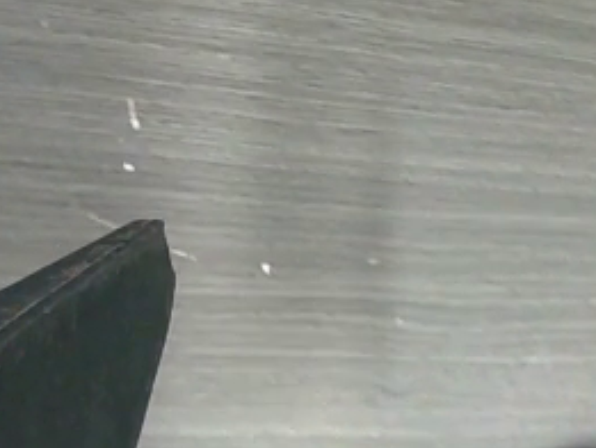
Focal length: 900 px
**Question:** Any idea how far pixel (x=492, y=99) is from pixel (x=432, y=307)?
(A) 3.7 cm
(B) 1.8 cm
(C) 7.8 cm
(D) 0.9 cm
**Answer:** (C)

**Question:** How much distance separates the camera from pixel (x=492, y=99)?
(A) 32.0 cm
(B) 18.6 cm
**Answer:** (A)

**Question:** Along the viewing direction, how far away is pixel (x=247, y=273)?
(A) 56.2 cm
(B) 30.7 cm
**Answer:** (B)

**Question:** Report the point-to-point distance between pixel (x=284, y=385) and pixel (x=142, y=113).
(A) 5.4 cm
(B) 35.7 cm
(C) 19.0 cm
(D) 10.1 cm
**Answer:** (D)

